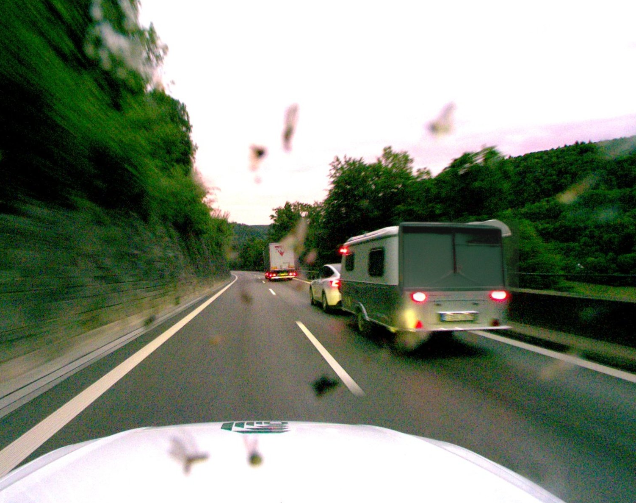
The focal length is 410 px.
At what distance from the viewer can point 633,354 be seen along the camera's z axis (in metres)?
6.67

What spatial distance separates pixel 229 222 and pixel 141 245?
147 ft

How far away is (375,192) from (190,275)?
44932 millimetres

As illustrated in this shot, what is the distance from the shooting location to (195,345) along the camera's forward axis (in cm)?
786

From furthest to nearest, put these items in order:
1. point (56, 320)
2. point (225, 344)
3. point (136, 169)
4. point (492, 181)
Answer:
point (492, 181) > point (136, 169) > point (225, 344) > point (56, 320)

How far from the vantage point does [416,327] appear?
6314 millimetres

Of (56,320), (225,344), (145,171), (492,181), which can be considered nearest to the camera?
(56,320)

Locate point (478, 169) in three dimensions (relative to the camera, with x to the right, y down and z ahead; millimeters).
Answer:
(17565, -9091, 50530)

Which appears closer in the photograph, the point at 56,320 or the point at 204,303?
the point at 56,320

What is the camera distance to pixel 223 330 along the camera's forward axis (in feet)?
32.1

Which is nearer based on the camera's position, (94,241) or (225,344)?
(225,344)

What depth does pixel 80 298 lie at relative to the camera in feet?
26.6

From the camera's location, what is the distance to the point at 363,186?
218ft

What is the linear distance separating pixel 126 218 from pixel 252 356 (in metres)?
9.57

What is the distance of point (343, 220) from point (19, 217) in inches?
2290

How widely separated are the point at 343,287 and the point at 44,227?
25.2 feet

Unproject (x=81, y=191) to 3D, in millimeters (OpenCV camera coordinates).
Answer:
(-6438, -1624, 10339)

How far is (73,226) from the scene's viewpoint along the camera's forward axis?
9.04m

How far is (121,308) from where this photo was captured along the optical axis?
1041 cm

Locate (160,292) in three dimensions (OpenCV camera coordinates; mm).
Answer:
(-6192, 1577, 15250)

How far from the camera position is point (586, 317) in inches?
317

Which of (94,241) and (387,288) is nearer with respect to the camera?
(387,288)

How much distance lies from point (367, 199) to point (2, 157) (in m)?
61.6
